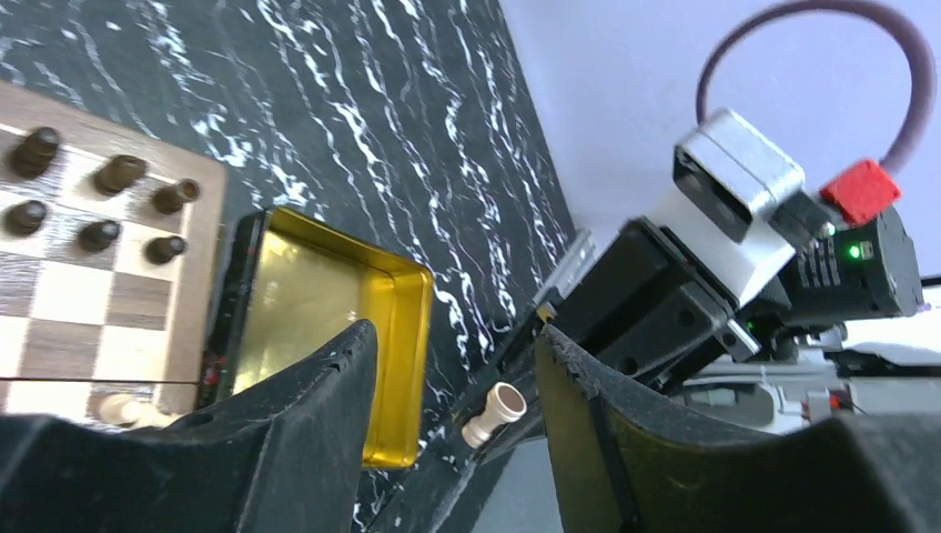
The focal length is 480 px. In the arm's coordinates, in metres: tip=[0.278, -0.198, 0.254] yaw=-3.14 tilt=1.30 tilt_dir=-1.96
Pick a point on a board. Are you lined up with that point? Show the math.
Board: at (102, 311)
Spot straight below the gripper: (153, 350)
Offset right in the image ≈ -0.028 m
Offset up in the image ≈ 0.019 m
Image right, in the arm's axes = (cos(yaw), sin(yaw)) = (cos(-3.14), sin(-3.14)) = (-1.000, -0.002)
Image up, in the arm's axes = (-sin(yaw), cos(yaw)) = (0.002, -1.000)
Move = offset right × image right + offset up × image up = -0.028 × (-1.000, -0.002) + 0.019 × (0.002, -1.000) = (0.028, -0.019) m
Target = tip + move = (0.278, -0.198) + (0.028, -0.019) = (0.306, -0.217) m
Length of the move = √(0.028² + (-0.019)²) = 0.034 m
Lined up (within 0.02 m)? 0.034 ≥ 0.02, so no
